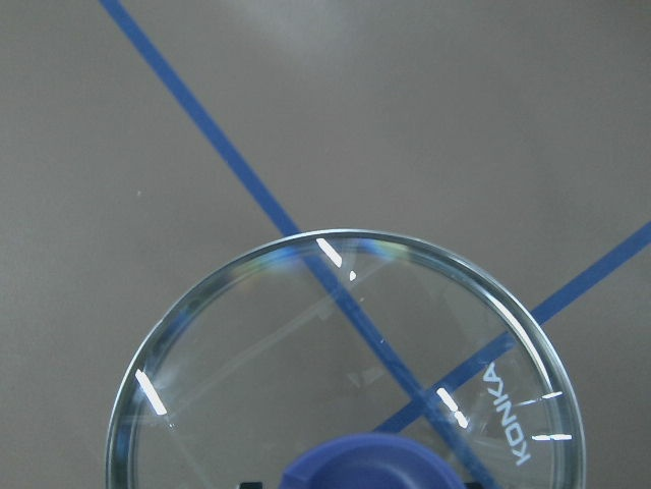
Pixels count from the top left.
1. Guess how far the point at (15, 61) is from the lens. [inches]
11.5 in
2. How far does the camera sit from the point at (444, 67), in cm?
27.9 cm
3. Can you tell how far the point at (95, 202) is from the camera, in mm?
287 mm
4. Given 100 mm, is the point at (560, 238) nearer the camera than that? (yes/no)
No
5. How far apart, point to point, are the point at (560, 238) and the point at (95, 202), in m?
0.278 m
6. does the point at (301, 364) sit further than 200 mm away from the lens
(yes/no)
Yes
